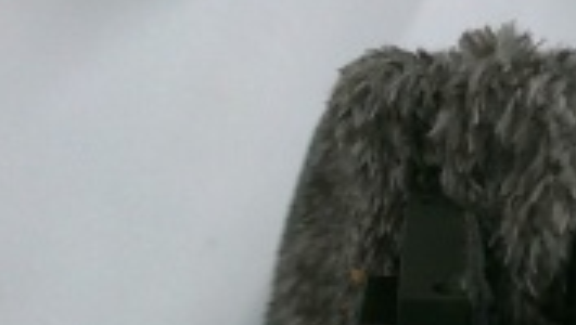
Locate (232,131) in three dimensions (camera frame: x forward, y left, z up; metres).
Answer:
(0.320, 0.022, 0.013)

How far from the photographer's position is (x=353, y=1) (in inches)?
13.22

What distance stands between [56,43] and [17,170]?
64 millimetres

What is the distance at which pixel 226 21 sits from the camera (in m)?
0.345

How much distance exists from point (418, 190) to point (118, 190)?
235 mm

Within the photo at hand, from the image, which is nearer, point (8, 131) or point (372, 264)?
point (372, 264)

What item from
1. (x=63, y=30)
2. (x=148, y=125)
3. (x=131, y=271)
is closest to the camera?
(x=131, y=271)

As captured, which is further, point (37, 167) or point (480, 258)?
point (37, 167)

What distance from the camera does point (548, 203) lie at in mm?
87

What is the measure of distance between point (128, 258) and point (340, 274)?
21.1 cm

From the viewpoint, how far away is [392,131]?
0.346 feet

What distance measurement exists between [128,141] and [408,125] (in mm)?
239

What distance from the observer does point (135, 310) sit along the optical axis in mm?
295

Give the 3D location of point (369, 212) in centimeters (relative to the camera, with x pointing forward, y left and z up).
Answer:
(10.6, -1.2, -0.8)

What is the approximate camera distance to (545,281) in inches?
3.42

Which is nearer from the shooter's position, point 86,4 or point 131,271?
point 131,271

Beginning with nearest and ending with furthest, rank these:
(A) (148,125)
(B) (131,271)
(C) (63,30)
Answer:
(B) (131,271)
(A) (148,125)
(C) (63,30)

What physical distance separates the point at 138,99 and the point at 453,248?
26.8 centimetres

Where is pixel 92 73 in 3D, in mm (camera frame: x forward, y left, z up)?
(347, 84, 40)

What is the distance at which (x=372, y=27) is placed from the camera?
327 millimetres

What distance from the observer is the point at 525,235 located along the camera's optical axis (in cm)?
8.8

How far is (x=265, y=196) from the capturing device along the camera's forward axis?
11.96 inches
